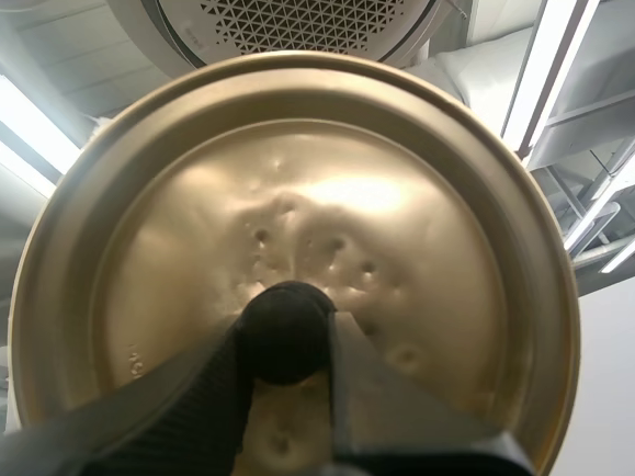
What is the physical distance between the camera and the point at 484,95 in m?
1.876

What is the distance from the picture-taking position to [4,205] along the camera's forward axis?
1.814 meters

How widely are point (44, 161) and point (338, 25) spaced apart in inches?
41.61

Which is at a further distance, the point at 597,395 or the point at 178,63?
the point at 178,63

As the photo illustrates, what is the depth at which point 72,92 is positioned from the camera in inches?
77.85

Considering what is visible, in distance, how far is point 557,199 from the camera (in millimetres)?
3810

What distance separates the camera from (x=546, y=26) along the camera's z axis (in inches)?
56.39

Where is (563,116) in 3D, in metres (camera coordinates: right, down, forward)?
(1.303, -0.644, 2.174)

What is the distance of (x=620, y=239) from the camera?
180.77 inches

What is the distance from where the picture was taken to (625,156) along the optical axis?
291.4 cm

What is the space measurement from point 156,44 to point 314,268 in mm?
1214

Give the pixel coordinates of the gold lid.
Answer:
(340, 199)

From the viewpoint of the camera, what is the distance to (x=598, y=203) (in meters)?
3.499

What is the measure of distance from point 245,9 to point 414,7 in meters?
0.489

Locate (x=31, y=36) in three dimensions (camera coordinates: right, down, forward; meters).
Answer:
(-1.139, -0.803, 1.724)

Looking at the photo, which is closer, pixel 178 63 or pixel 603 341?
pixel 603 341

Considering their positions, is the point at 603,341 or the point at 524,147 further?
the point at 524,147

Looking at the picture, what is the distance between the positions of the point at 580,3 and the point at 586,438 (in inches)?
59.07
